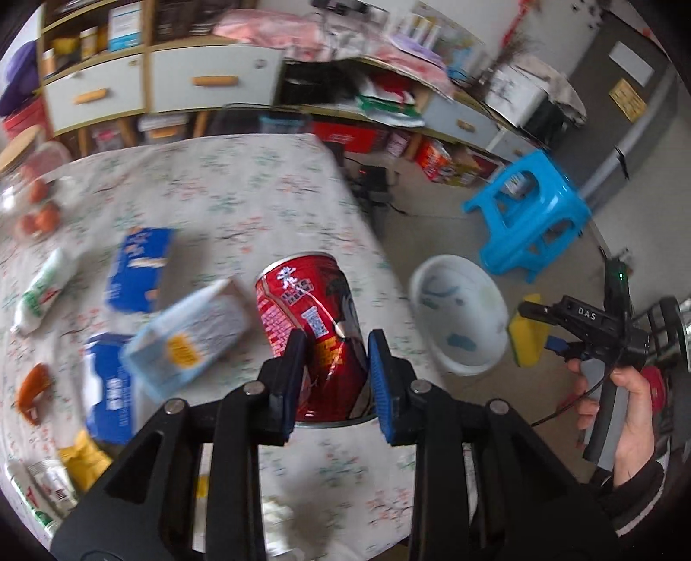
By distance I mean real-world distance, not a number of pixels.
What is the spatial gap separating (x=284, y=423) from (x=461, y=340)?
480 millimetres

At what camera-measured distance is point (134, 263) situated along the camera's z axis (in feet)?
0.67

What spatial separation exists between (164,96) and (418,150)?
3.474ft

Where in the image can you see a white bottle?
[41, 294]

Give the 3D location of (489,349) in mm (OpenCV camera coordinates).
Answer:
(250, 127, 365)

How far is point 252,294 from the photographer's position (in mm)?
257

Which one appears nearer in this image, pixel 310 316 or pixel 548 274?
pixel 310 316

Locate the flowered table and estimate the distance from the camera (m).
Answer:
[259,181], 0.337 m

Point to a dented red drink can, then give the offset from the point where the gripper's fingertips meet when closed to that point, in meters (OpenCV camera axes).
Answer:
(311, 311), offset (-0.011, -0.017, -0.011)

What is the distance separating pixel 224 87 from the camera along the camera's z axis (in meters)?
0.56

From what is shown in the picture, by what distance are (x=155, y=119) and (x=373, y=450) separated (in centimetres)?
94.1

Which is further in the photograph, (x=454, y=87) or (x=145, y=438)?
(x=454, y=87)

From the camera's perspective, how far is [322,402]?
0.335ft

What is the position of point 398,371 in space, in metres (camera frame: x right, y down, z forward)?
(0.022, 0.035, 0.086)

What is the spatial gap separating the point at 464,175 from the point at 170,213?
4.049ft

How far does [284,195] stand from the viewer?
13.26 inches

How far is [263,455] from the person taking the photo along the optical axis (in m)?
0.18

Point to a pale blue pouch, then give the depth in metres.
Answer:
(190, 341), 0.180 metres

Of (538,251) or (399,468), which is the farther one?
(538,251)

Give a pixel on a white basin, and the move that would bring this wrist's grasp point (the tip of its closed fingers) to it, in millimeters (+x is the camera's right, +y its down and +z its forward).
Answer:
[458,328], offset (240, 78, 342)

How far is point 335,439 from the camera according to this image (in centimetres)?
20.6

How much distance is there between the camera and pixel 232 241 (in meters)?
0.28

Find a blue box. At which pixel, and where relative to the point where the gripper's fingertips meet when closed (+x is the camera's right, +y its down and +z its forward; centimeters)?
[138,268], offset (-18.9, -3.8, 7.4)
